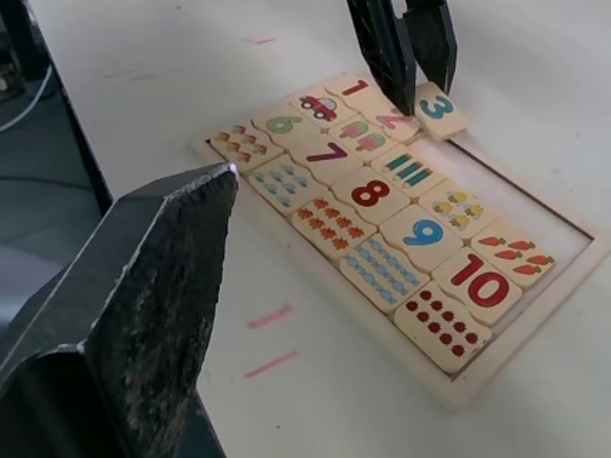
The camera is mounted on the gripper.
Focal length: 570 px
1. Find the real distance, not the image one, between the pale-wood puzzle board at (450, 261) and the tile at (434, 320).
Close to 0.034 meters.
